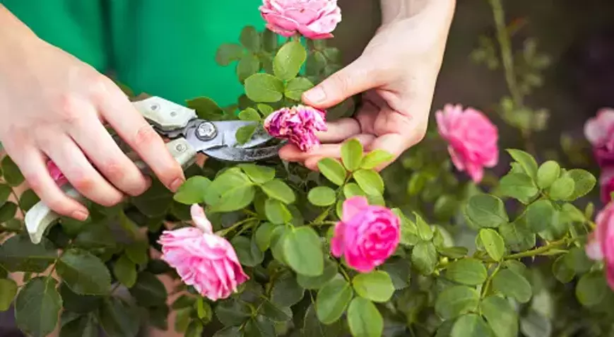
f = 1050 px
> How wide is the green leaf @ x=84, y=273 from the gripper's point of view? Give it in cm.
Somewhere near 3 centimetres.
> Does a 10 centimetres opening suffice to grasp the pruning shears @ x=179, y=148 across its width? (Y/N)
Y
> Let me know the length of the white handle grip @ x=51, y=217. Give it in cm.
Approximately 13 centimetres.
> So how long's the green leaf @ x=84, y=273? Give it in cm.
5 centimetres end to end.
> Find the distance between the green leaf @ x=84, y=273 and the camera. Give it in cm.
I'd say 82 centimetres.
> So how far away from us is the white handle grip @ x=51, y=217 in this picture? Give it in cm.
I'd say 76 centimetres.
